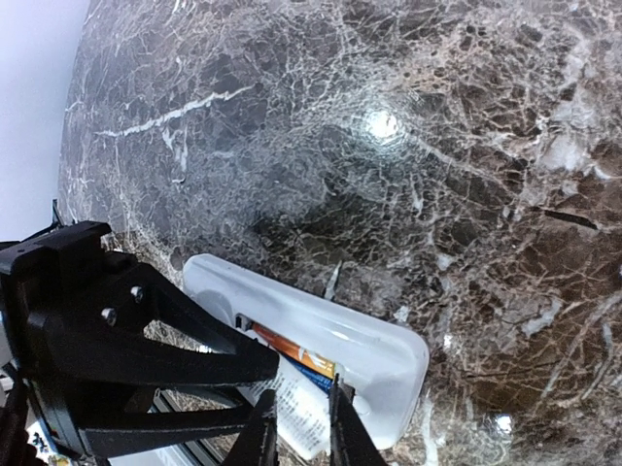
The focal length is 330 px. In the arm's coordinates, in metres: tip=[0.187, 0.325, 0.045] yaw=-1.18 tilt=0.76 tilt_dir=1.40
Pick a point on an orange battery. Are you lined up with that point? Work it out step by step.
Orange battery: at (314, 361)
Going straight down, the gripper lands at: (336, 379)
Error right in the picture ≈ -0.010 m
Error up in the picture ≈ 0.004 m
Picture right, in the arm's axes = (cos(yaw), sin(yaw)) = (cos(-1.18), sin(-1.18)) = (0.381, -0.925)
Picture up, in the arm's axes = (-sin(yaw), cos(yaw)) = (0.925, 0.381)
Move = error right * picture right + error up * picture up = -0.010 * (0.381, -0.925) + 0.004 * (0.925, 0.381) = (0.000, 0.011) m
Goal = tip + move = (0.187, 0.325) + (0.000, 0.011) = (0.187, 0.336) m
Distance to move = sqrt(0.000^2 + 0.011^2) = 0.011 m
Lined up (within 0.02 m)? 0.011 < 0.02, so yes
